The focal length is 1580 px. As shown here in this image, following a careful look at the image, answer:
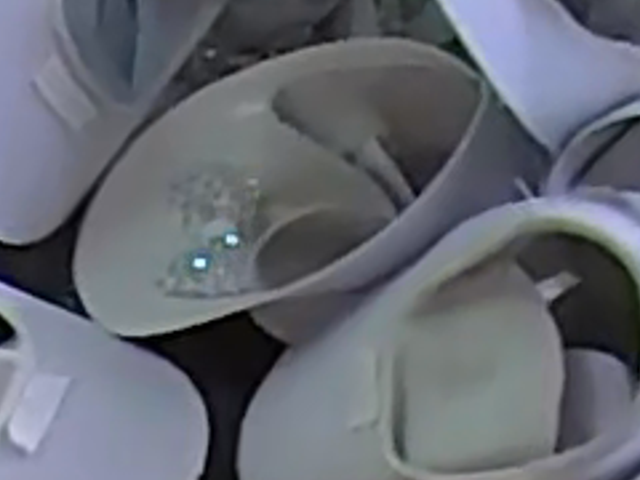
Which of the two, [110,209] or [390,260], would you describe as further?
[110,209]

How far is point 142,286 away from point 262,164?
6.3cm

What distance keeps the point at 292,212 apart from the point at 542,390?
12.5 centimetres

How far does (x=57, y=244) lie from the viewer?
1.880 feet

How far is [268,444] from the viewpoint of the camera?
0.501 m

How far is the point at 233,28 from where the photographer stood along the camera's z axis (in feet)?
1.985

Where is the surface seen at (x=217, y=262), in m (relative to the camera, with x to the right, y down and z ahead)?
(-0.035, 0.008, 0.540)

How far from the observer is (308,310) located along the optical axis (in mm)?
524

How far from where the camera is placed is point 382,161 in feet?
1.860

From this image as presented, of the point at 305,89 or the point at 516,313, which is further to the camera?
the point at 305,89

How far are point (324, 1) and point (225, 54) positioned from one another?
0.142ft

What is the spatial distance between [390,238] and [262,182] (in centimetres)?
7.3

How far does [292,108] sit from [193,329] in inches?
3.85

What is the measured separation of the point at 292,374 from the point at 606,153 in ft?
0.409

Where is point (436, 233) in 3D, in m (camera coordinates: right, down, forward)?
(0.037, -0.002, 0.515)

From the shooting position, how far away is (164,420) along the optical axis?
488 millimetres

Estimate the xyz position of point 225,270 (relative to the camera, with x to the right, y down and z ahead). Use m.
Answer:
(-0.032, 0.010, 0.536)

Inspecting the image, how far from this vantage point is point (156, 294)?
1.784 feet

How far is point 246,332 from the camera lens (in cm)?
52.9

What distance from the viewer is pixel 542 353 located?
46.5cm

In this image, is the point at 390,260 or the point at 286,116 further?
the point at 286,116
